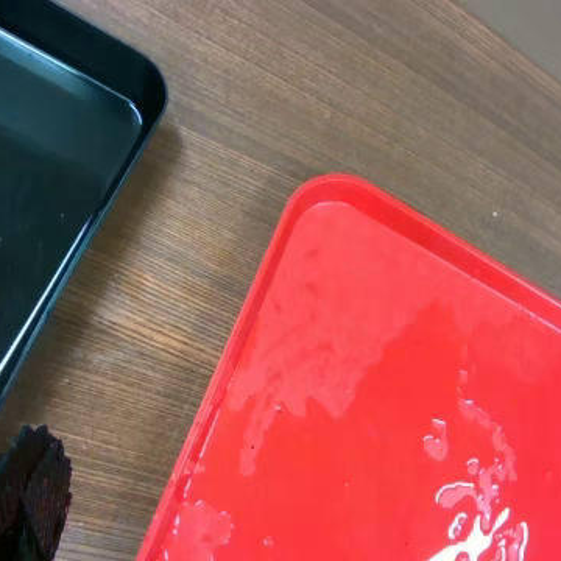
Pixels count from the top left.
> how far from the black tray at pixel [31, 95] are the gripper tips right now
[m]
Looks like 0.277 m.
